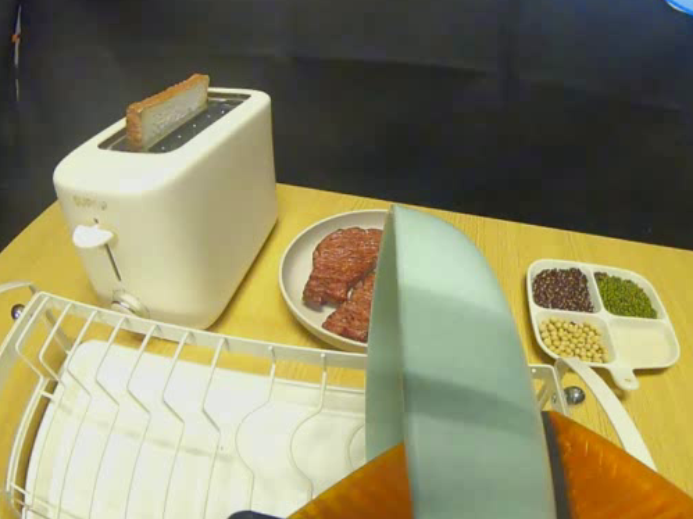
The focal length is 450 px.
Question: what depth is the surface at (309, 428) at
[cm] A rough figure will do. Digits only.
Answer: 31

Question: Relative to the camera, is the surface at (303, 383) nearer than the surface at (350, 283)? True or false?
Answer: True

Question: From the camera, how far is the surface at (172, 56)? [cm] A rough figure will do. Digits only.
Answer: 61

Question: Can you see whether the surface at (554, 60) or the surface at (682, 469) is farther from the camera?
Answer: surface at (554, 60)

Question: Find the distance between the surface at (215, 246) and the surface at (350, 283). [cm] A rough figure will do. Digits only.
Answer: 13

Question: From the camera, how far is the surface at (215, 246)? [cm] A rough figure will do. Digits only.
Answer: 38

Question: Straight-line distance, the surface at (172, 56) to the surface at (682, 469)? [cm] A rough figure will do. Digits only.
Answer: 85

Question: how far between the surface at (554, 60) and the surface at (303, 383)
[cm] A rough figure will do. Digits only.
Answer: 55

